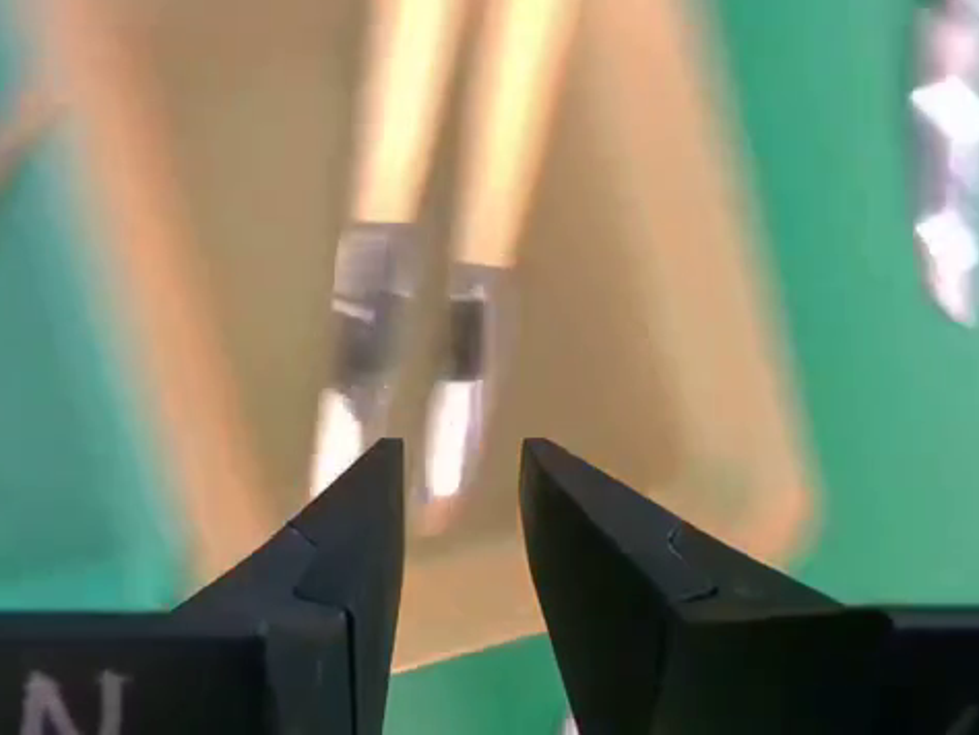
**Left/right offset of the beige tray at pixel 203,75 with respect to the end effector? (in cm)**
left by 9.0 cm

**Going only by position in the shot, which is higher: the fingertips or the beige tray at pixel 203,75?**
the beige tray at pixel 203,75

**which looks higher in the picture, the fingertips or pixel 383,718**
the fingertips

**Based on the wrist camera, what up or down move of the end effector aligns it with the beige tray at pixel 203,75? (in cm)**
up by 6.8 cm

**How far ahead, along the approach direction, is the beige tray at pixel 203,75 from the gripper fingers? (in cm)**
roughly 17.1 cm

